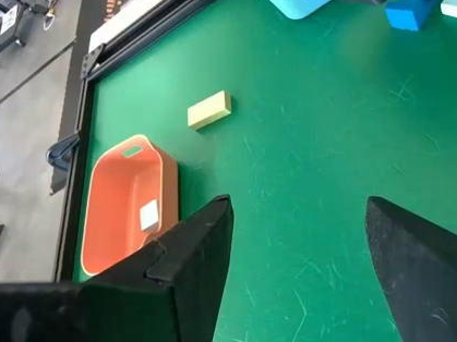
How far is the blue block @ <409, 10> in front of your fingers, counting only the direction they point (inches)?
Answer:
10.0
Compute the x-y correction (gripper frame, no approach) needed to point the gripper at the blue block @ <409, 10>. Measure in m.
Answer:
right 0.120; up 0.065
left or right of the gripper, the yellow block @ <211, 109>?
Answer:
left
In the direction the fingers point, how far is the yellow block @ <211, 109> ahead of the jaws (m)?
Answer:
0.341
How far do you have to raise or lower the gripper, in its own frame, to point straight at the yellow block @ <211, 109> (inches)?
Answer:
down 2.0
